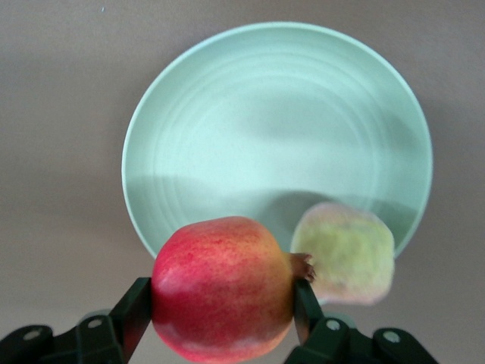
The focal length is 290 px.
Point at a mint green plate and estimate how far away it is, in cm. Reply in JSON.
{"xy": [275, 119], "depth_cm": 22.2}
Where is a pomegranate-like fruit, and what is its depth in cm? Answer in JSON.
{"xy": [223, 277], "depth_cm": 12.4}
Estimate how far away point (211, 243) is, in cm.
13.4
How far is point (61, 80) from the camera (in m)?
0.219
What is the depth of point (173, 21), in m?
0.202
